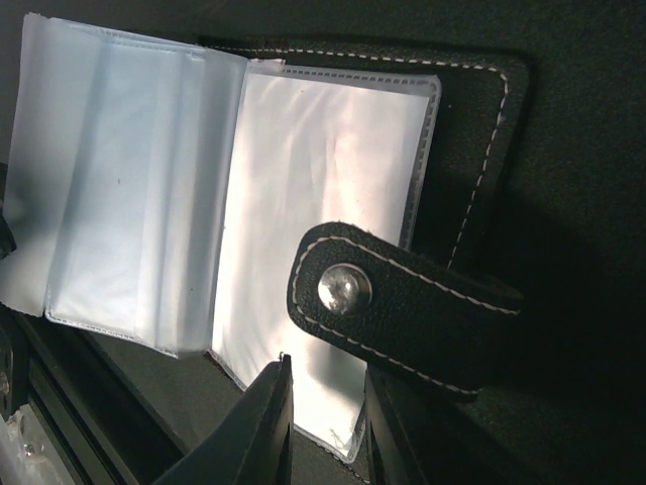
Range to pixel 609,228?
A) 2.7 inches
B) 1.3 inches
A)
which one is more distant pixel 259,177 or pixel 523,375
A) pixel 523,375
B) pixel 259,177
B)
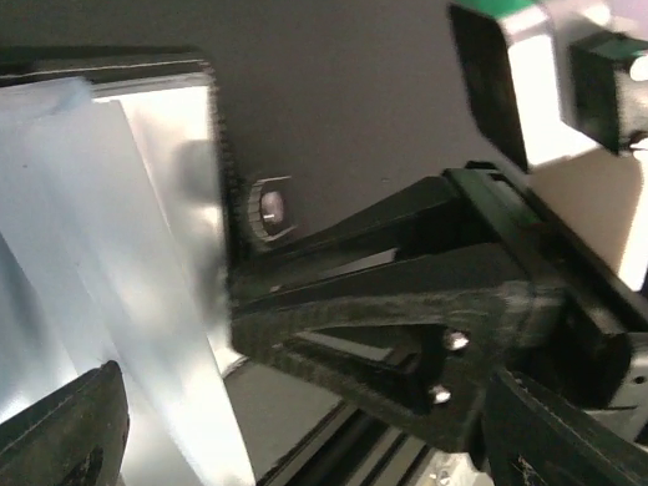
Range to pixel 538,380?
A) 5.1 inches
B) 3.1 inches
A)
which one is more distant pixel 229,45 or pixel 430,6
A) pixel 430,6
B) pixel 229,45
A)
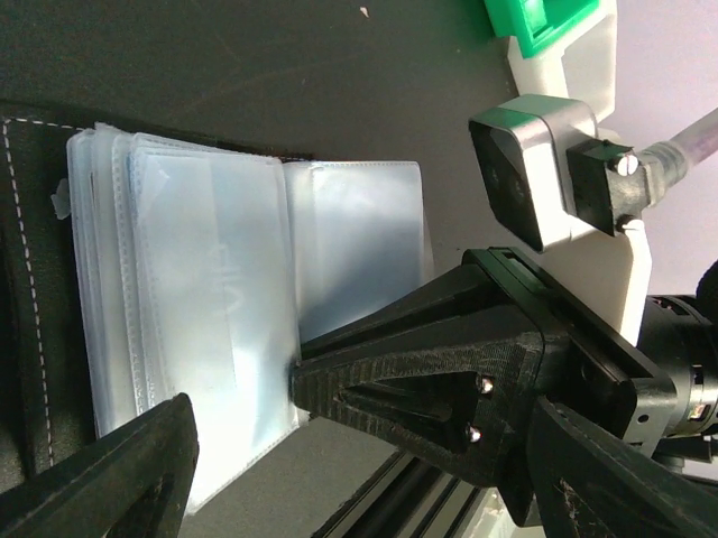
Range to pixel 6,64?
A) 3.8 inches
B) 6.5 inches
A)
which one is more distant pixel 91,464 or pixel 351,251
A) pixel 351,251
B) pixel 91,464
A)
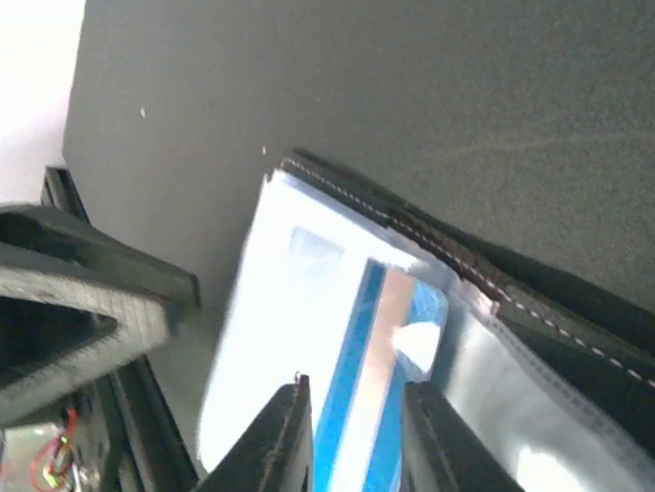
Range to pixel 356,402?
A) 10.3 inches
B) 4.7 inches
B)
